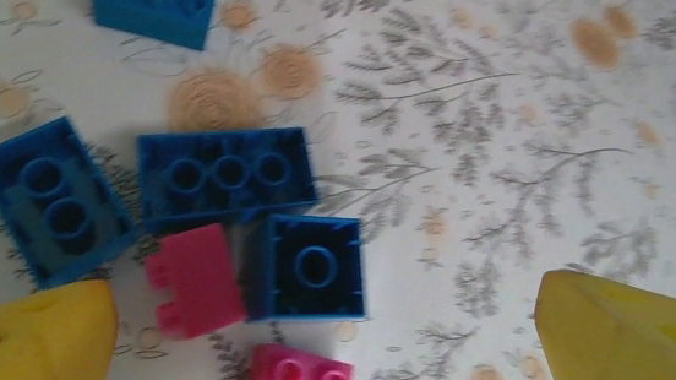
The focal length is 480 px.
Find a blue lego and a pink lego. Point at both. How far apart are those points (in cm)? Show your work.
Blue lego: pixel (69, 223), depth ≈ 15.4 cm
Pink lego: pixel (194, 265), depth ≈ 14.9 cm
Offset across the image ≈ 4.4 cm
Depth offset = 15.4 - 14.9 = 0.5 cm
Straight-line distance = √(offset across the image² + depth offset²) = √(4.4² + 0.5²) = 4.4 cm
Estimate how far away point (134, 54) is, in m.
0.205
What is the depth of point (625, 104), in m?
0.302
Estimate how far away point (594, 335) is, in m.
0.075
